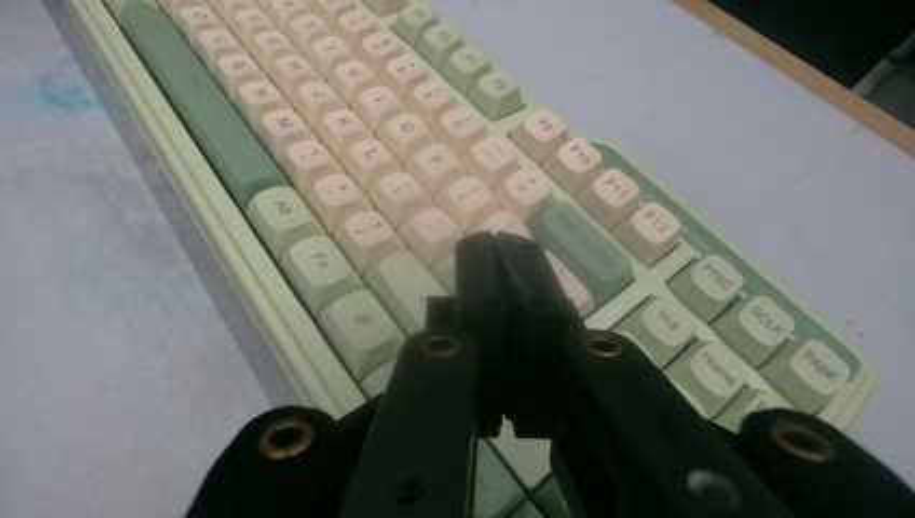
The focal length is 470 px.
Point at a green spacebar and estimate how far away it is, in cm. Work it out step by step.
Location: (242, 165)
Edge pixels: (178, 113), (217, 86)
Span in pixels = sqrt((217 - 178)**2 + (113 - 86)**2) = 47 px
Actual span ~ 1.7 cm
Depth = focal length * actual span / span in pixels = 470 * 1.7 / 47 = 17.0 cm
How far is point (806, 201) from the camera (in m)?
0.26
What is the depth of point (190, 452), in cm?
13.0
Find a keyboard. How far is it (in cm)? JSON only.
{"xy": [357, 145], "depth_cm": 16.9}
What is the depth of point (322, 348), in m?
0.13
